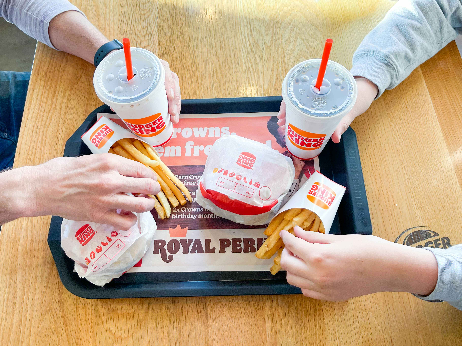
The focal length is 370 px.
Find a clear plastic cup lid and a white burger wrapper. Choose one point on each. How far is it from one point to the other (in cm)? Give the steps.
Clear plastic cup lid: pixel (327, 92), depth: about 47.7 cm
White burger wrapper: pixel (245, 181), depth: about 51.9 cm
Difference across the image: about 15.5 cm
Depth difference = 51.9 - 47.7 = 4.2 cm
Total distance = sqrt(difference across the image^2 + depth difference^2) = sqrt(15.5^2 + 4.2^2) = 16.1 cm
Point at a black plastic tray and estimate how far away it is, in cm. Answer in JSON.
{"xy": [228, 281], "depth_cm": 53.5}
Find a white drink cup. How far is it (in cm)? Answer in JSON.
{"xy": [315, 106], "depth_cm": 47.5}
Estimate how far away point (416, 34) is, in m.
0.592
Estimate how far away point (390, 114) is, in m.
0.611
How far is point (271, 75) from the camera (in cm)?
64.5
